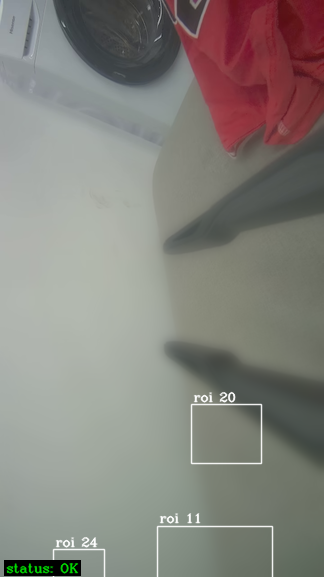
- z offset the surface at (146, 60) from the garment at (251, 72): 0.634 meters
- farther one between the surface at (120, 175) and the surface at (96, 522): The surface at (120, 175)
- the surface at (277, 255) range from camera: 0.220 meters
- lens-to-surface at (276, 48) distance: 0.157 meters
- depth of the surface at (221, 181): 0.312 meters
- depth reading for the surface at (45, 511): 0.330 meters
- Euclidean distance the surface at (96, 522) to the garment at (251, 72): 0.625 meters
